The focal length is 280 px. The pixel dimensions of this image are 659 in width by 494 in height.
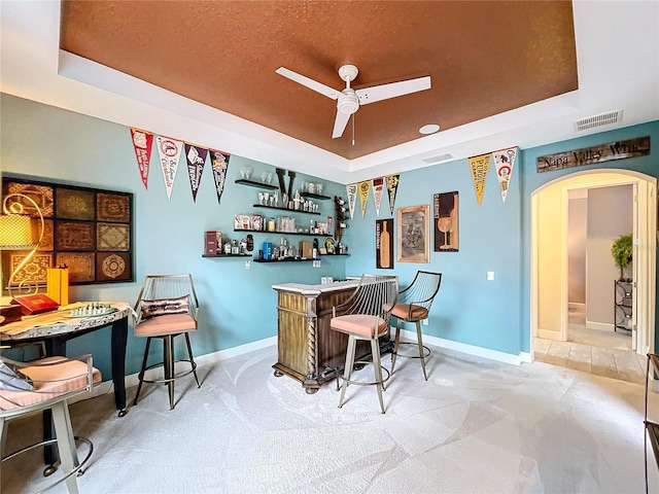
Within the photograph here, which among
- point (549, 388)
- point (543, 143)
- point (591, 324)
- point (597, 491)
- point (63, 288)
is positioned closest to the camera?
point (597, 491)

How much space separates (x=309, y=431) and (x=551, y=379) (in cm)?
263

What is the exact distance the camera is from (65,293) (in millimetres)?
2227

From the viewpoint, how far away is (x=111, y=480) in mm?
1670

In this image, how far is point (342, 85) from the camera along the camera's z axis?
249 centimetres

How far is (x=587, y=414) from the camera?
2332 millimetres

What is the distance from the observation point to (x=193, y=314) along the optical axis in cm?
294

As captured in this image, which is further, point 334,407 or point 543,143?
point 543,143

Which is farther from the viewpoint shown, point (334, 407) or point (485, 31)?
point (334, 407)

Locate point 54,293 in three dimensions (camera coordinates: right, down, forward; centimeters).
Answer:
(-211, 36, 218)

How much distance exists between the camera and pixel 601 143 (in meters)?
2.97

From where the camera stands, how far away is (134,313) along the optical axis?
237cm

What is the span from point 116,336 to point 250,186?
2.26 m

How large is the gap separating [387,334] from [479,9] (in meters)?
3.35

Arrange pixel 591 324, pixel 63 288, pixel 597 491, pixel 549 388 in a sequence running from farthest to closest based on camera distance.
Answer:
pixel 591 324
pixel 549 388
pixel 63 288
pixel 597 491

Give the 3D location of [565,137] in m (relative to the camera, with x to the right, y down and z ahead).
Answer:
(2.58, -1.20, 3.11)

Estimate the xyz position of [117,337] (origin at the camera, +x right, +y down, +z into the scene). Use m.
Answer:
(-1.74, 0.74, 2.33)

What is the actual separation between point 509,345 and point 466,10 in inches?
136

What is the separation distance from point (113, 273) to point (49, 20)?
1.95m

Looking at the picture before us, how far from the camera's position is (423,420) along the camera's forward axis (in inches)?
89.0

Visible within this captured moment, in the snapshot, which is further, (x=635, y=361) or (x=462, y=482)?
(x=635, y=361)

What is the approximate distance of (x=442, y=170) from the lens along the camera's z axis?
4.05 metres

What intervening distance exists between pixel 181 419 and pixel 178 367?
39.2 inches
